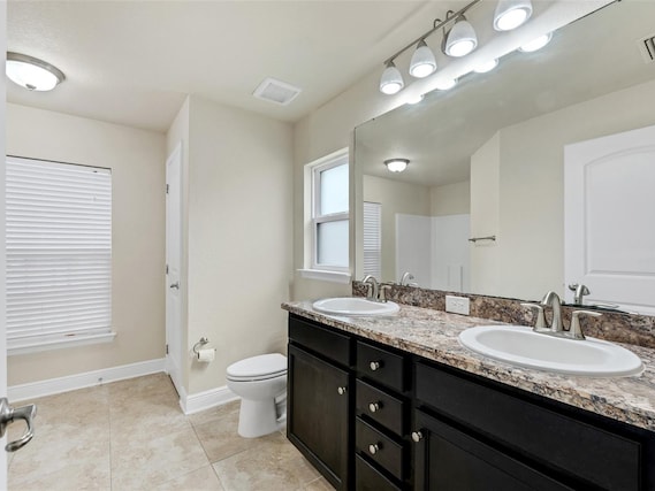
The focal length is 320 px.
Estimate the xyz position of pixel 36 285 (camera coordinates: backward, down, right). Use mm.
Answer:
(-2674, 331, -2391)

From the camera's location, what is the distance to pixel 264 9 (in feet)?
5.17

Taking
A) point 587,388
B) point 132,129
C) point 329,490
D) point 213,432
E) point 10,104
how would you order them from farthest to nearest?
1. point 132,129
2. point 10,104
3. point 213,432
4. point 329,490
5. point 587,388

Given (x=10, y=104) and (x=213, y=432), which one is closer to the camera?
(x=213, y=432)

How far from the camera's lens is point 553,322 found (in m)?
1.16

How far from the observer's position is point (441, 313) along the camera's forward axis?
164 cm

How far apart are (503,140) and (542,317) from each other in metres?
0.80

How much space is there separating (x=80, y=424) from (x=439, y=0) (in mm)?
3360

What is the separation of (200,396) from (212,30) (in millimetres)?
2436

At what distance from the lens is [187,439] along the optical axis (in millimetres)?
2044

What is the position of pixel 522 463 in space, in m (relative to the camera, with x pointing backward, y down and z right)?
(-0.84, 0.59, 0.52)

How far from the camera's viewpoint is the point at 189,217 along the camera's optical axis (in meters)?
2.42

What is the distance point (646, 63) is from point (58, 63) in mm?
3000

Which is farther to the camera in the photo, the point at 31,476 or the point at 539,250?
the point at 31,476

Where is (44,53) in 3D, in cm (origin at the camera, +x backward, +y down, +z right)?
(-193, -114, -168)

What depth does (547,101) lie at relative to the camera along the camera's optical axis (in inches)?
51.2

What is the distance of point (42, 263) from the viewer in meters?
2.69

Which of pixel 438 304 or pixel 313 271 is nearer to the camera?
pixel 438 304

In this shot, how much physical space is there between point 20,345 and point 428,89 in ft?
11.6

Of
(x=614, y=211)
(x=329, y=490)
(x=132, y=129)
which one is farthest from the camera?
(x=132, y=129)

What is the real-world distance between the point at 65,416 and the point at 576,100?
3.57 metres

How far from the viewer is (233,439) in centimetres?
204

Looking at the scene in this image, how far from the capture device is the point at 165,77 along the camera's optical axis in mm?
2189
